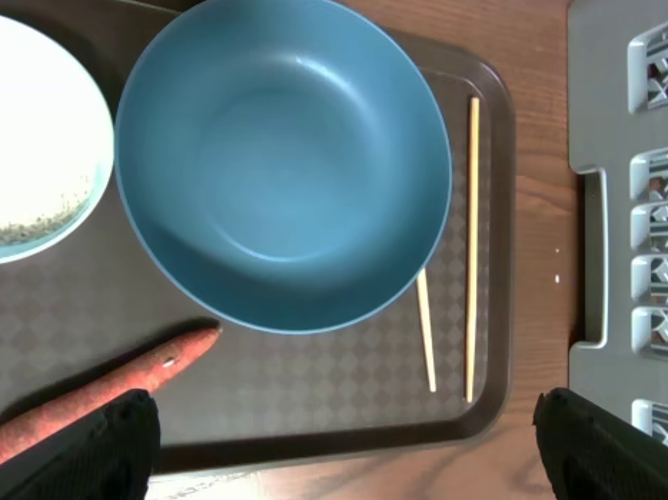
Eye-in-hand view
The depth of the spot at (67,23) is 27.4 centimeters.
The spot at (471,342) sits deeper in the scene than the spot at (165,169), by 7.8 centimeters.
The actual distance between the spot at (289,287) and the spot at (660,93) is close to 30.9 centimeters.
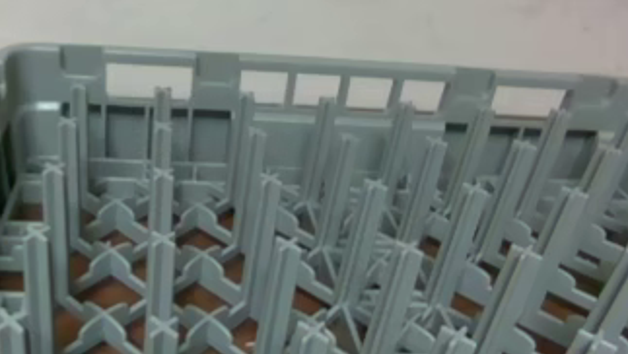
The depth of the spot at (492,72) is 49.7 centimeters.
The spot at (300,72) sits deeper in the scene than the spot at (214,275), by 9.9 centimeters.
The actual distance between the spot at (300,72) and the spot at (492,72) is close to 14.4 centimeters.
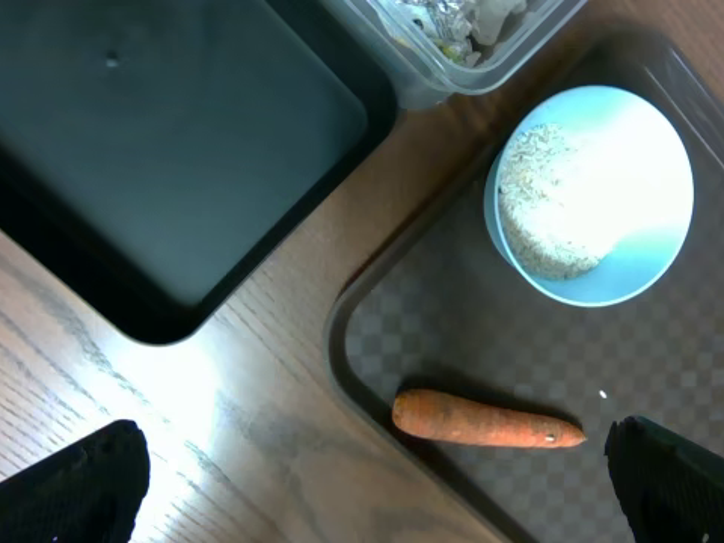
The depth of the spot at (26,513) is 6.5 centimeters.
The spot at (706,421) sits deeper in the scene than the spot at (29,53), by 7.9 centimeters.
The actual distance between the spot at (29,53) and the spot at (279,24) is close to 13.2 centimeters.
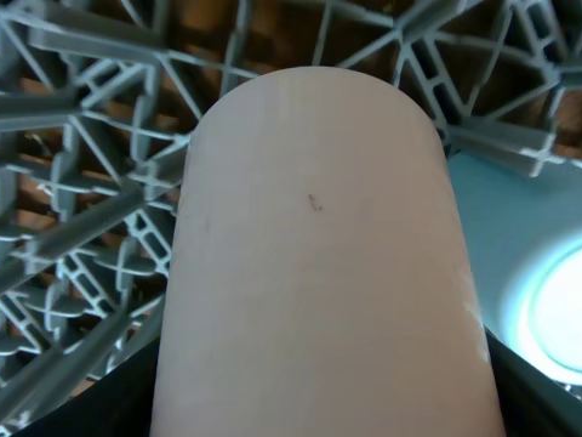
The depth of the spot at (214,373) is 6.8 centimeters.
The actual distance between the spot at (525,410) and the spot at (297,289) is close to 4.8 centimeters.
